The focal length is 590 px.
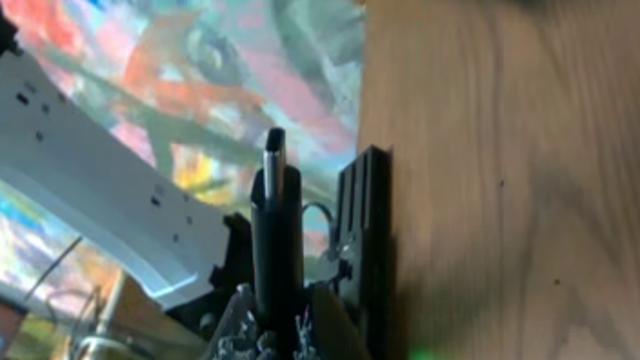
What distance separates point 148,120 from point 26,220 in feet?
2.05

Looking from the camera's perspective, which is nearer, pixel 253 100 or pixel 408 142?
pixel 408 142

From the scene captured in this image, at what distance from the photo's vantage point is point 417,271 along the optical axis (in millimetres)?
490

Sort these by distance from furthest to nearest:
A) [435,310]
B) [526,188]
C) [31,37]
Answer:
[31,37], [435,310], [526,188]

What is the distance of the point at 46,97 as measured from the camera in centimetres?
33.5

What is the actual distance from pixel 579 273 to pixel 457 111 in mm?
214

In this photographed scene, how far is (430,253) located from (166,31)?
70.8cm

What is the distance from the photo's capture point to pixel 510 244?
0.41m

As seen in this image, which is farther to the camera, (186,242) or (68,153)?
(186,242)

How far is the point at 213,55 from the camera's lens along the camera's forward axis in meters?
1.04

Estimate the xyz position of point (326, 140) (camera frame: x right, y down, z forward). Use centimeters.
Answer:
(1.0, -7.8, 115.2)

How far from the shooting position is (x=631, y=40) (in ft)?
1.27

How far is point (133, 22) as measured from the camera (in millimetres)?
994

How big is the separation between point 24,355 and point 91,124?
6.207 ft

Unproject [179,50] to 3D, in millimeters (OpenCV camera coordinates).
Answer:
(-256, -236, 1037)

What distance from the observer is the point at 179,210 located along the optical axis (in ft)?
1.31

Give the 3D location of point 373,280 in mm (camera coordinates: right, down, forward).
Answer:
(43, 83, 513)

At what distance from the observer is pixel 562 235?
37.5 centimetres

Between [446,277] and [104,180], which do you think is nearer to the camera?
[104,180]

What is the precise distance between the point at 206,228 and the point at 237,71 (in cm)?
69.4

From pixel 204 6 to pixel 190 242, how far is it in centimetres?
66.8

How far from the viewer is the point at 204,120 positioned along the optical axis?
115.9cm

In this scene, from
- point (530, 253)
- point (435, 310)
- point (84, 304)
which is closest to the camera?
point (530, 253)
